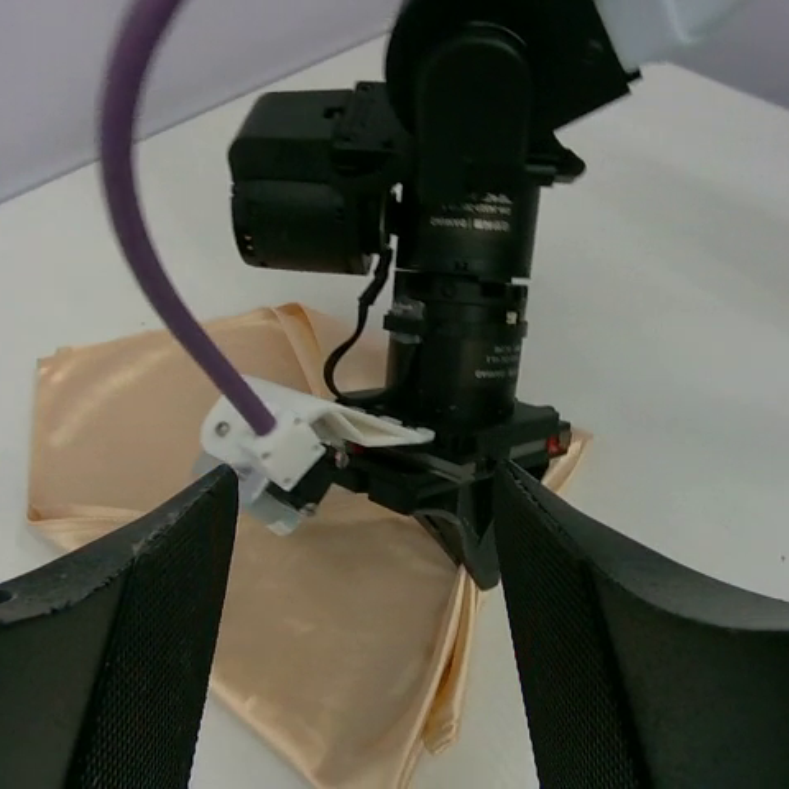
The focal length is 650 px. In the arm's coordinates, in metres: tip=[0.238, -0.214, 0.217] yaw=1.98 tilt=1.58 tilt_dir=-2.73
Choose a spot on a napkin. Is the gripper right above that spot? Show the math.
Napkin: at (350, 615)
Where the gripper would land: (379, 706)
Gap right in the image ≈ -0.014 m
Gap up in the image ≈ 0.043 m
Image right, in the arm's axes = (cos(yaw), sin(yaw)) = (cos(1.98), sin(1.98)) = (-0.398, 0.917)
Image up, in the arm's axes = (-sin(yaw), cos(yaw)) = (-0.917, -0.398)
Move = gap right × image right + gap up × image up = -0.014 × (-0.398, 0.917) + 0.043 × (-0.917, -0.398) = (-0.034, -0.030) m
Target = tip + move = (0.238, -0.214) + (-0.034, -0.030) = (0.204, -0.244) m
Distance to move = √((-0.034)² + (-0.030)²) = 0.045 m
Lined up (within 0.02 m)? 0.045 ≥ 0.02, so no
